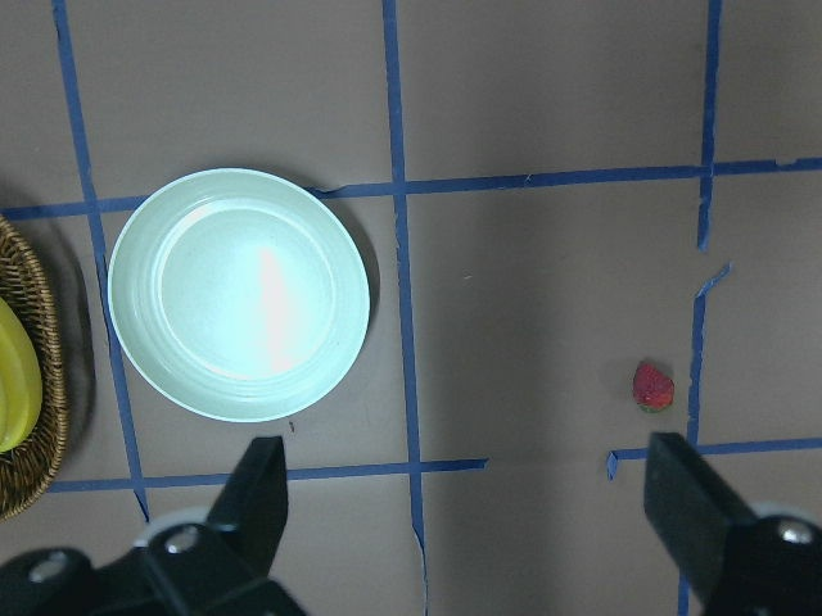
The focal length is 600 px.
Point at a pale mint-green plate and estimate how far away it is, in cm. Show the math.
Pixel: (238, 285)
Opposite edges: (108, 295), (367, 295)
Apparent size = 367 − 108 = 259 px
Actual size ≈ 19.8 cm
Depth = focal length × actual size ÷ apparent size = 600 × 19.8 ÷ 259 = 45.9 cm
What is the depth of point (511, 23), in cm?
43.9
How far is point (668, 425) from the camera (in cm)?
51.2
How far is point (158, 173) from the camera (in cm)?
45.9
